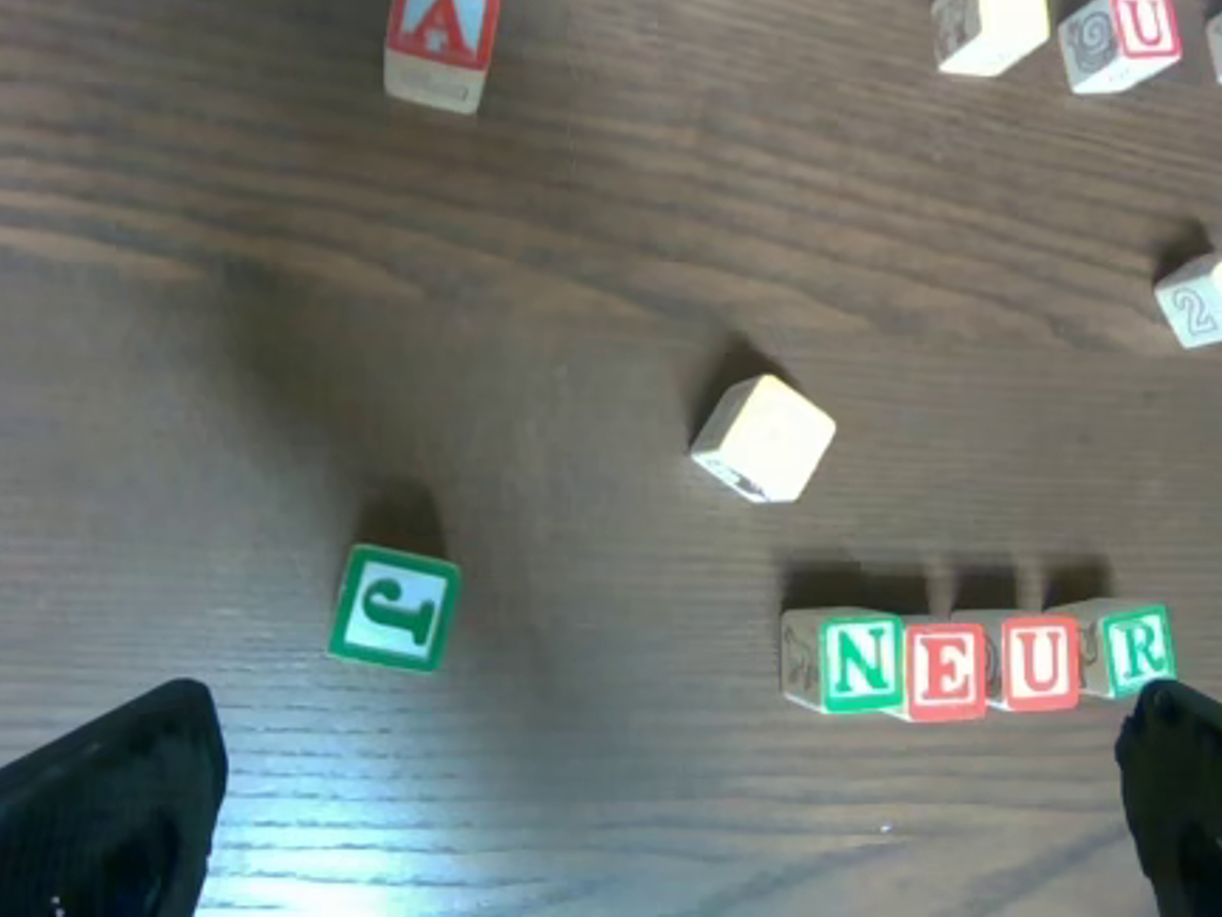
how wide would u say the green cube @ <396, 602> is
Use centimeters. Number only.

3.0

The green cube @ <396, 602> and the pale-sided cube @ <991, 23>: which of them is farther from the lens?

pale-sided cube

